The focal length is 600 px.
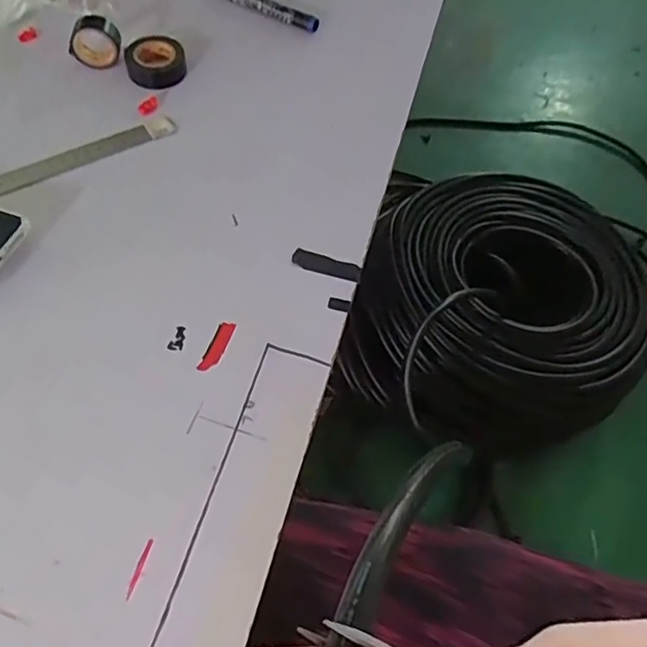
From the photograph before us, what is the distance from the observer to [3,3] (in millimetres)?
546

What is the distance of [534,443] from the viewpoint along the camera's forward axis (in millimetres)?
1038

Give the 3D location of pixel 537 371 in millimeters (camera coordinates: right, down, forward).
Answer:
(346, 76, 986)

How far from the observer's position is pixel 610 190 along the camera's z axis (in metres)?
1.516

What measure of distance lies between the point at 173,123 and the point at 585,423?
2.766ft

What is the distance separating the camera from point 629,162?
1580 mm

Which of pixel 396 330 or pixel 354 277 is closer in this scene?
pixel 354 277

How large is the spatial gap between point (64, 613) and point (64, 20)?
53.3cm

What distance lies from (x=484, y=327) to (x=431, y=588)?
0.650 meters

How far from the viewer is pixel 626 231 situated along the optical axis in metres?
1.433

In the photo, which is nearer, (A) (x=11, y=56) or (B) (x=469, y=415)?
(A) (x=11, y=56)

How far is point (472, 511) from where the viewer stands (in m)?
1.075

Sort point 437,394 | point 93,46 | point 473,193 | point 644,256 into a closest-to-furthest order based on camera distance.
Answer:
point 93,46 < point 437,394 < point 473,193 < point 644,256

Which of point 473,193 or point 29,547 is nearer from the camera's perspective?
point 29,547

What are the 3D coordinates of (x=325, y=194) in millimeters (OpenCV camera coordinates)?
(3, -192, 876)

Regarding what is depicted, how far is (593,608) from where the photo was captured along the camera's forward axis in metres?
0.413

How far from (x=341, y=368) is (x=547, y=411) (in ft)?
1.162

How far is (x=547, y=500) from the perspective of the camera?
104.4 cm

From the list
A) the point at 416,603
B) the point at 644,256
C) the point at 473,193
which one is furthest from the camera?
the point at 644,256

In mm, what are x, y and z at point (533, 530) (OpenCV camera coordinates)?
(357, 350, 1054)

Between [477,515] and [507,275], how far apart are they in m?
0.427

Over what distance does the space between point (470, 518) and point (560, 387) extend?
11.05 inches

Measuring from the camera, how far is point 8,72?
0.523 m
